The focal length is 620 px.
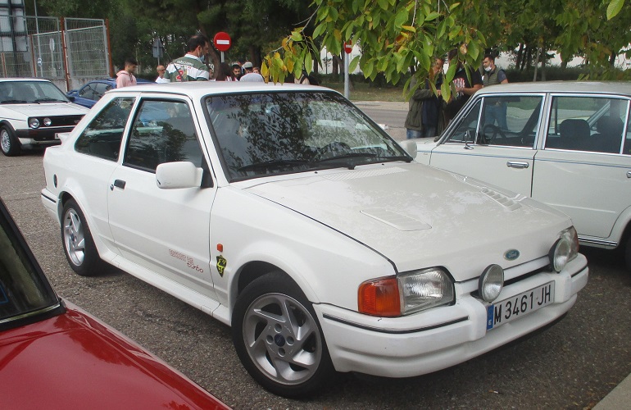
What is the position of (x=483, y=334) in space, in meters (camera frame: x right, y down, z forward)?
(0.79, 0.61, 2.93)

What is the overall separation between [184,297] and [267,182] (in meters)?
0.95

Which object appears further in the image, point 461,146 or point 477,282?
point 461,146

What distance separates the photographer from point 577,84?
5602mm

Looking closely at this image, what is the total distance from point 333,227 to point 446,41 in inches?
65.6

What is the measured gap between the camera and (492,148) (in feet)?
19.0

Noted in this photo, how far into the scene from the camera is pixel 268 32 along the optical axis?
31.5 metres

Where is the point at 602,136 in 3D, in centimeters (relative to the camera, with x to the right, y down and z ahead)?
(240, -57, 520)

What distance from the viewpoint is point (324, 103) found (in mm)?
4430

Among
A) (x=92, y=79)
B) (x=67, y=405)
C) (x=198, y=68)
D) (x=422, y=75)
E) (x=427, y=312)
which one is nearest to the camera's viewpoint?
(x=67, y=405)

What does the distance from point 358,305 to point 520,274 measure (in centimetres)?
94

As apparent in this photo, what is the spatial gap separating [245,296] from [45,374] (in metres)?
1.62

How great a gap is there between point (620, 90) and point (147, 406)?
15.9ft

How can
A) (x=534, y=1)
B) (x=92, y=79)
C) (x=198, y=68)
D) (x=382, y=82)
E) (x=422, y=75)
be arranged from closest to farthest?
1. (x=422, y=75)
2. (x=534, y=1)
3. (x=198, y=68)
4. (x=92, y=79)
5. (x=382, y=82)

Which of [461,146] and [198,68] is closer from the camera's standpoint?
[461,146]

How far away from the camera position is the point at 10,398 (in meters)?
1.61

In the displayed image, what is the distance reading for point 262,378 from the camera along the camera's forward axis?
335 cm

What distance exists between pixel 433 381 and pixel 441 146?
3192mm

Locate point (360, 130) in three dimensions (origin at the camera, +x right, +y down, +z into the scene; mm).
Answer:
(322, -525, 4414)

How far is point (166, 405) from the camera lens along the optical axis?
1742mm

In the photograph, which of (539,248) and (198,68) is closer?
(539,248)

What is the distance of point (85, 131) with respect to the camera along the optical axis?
5168 mm

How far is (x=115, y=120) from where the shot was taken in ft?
16.0
